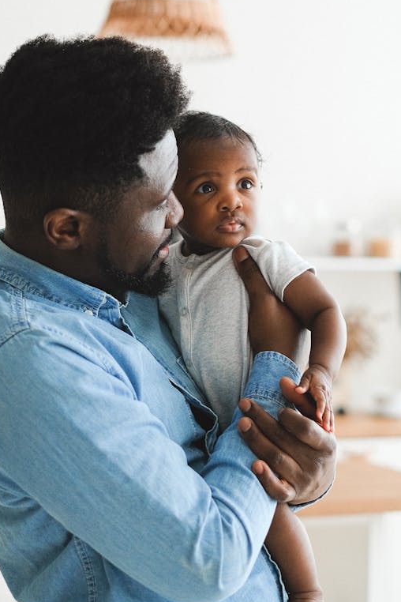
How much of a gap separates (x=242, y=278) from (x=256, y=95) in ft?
11.2

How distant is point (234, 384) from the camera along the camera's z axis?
1.28m

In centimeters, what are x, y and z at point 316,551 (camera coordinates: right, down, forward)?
(29, 62, 256)

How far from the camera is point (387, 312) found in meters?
4.88

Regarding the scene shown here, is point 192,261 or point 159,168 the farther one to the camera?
point 192,261

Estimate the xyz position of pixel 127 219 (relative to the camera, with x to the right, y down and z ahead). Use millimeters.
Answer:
(-75, -84, 1047)

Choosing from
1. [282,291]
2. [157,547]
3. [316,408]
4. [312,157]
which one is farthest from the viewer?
[312,157]

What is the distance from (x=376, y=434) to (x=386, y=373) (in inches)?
29.5

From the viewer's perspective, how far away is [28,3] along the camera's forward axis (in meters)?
4.36

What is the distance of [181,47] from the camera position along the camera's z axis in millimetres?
4364

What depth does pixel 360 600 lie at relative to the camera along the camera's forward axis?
2.46m

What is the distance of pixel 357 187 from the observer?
485 centimetres

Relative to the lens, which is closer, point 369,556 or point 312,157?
point 369,556

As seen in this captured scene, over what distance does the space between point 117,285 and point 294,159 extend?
3732 mm

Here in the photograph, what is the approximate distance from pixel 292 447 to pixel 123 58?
0.44 m

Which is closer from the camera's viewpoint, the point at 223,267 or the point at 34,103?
the point at 34,103

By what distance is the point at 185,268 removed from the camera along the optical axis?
1.43 meters

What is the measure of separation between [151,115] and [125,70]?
0.05m

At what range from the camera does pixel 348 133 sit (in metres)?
4.82

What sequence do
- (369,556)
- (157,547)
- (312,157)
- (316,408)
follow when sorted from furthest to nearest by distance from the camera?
(312,157)
(369,556)
(316,408)
(157,547)

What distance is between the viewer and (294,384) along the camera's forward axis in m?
1.13

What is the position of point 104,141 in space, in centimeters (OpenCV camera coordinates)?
(-10, -16, 101)

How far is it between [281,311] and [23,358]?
45cm
